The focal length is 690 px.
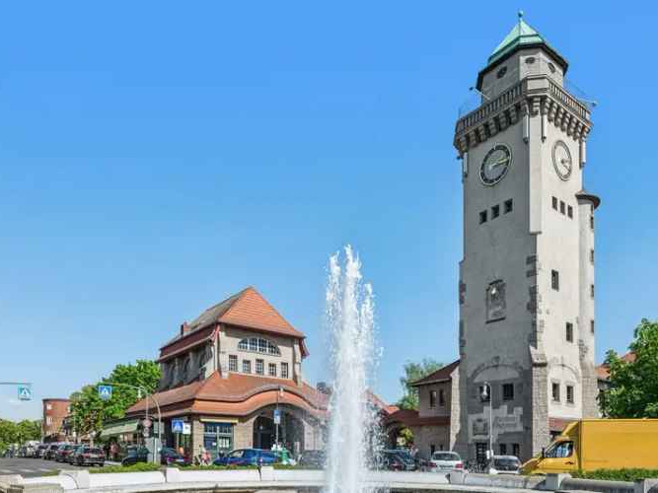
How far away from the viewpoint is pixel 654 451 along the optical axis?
86.2 ft

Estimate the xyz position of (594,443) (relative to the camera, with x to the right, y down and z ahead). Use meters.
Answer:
(10.63, 7.89, 27.73)

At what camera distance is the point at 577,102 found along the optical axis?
156 feet

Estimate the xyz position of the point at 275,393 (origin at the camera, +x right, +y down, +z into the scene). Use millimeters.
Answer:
(-3908, 10822, 50894)

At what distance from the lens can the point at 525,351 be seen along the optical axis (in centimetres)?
4219

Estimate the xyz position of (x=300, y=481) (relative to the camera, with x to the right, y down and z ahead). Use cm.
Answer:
(-103, 845, 2491)

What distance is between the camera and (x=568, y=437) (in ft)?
94.3

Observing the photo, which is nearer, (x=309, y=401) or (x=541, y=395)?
(x=541, y=395)

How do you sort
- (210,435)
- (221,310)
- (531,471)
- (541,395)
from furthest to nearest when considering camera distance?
(221,310) > (210,435) > (541,395) > (531,471)

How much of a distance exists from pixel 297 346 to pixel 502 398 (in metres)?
21.8

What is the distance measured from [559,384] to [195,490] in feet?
87.5

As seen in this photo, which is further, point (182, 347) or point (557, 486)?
point (182, 347)

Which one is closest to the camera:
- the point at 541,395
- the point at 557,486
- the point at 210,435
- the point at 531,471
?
the point at 557,486

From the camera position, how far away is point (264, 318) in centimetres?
5918

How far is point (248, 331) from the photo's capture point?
187ft

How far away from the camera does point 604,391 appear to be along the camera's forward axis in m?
43.9

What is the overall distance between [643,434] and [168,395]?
39.4m

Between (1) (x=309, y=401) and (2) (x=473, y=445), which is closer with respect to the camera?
(2) (x=473, y=445)

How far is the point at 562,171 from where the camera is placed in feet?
151

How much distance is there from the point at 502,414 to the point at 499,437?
138cm

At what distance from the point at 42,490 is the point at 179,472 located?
10442 mm

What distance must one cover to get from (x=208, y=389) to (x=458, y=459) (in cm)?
2051

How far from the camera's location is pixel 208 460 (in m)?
42.8
